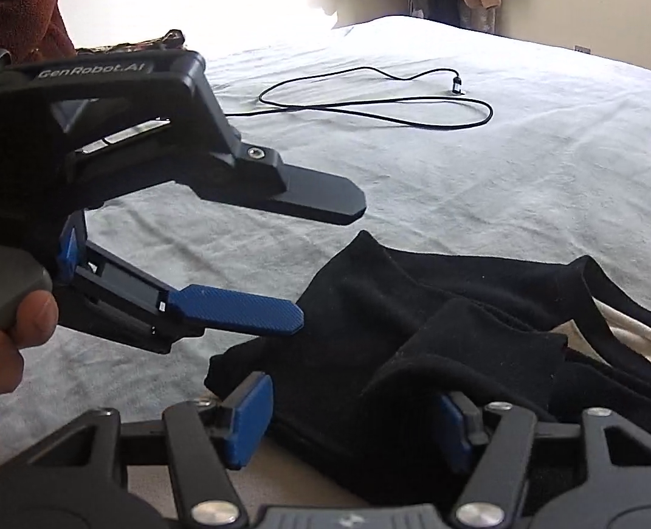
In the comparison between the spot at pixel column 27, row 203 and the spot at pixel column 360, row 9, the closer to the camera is the spot at pixel column 27, row 203.
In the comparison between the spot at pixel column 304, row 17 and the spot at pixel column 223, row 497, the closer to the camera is the spot at pixel column 223, row 497.
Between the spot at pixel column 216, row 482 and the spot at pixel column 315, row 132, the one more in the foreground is the spot at pixel column 216, row 482.
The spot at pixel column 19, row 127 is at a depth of 10.3 centimeters.
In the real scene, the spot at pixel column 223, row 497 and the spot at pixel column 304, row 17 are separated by 220.8 centimeters, point to point.
